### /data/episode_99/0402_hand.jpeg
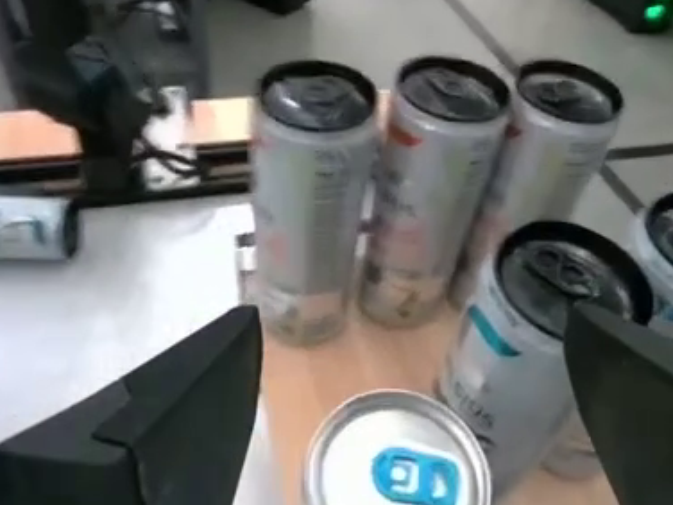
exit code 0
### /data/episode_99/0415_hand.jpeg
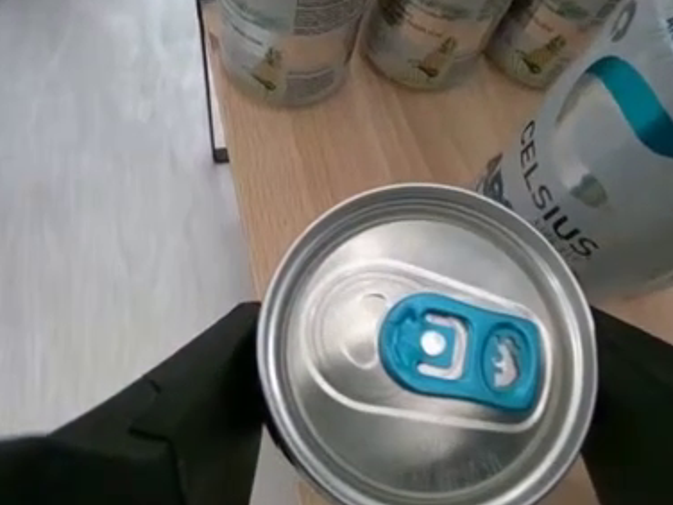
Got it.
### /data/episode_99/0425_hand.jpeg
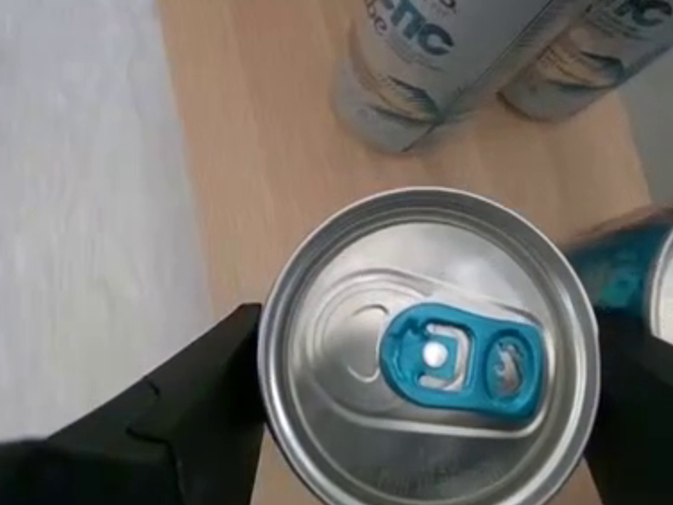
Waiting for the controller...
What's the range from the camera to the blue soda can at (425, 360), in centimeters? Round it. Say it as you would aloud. nine centimetres
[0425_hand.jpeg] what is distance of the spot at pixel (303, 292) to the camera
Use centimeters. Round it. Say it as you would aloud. nine centimetres
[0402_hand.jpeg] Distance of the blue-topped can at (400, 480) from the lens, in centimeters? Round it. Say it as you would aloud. sixteen centimetres
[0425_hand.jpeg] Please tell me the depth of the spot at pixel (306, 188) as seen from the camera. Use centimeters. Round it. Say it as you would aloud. twenty-three centimetres
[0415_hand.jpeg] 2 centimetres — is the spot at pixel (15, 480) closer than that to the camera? no
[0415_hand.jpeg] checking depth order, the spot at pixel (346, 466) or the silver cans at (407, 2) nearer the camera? the spot at pixel (346, 466)
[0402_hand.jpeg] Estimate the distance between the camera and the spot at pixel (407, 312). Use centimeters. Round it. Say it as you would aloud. thirty-five centimetres
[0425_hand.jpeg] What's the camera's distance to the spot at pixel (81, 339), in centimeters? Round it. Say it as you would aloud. thirty-four centimetres
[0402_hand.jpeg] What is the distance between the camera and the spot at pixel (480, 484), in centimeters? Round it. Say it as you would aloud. seventeen centimetres
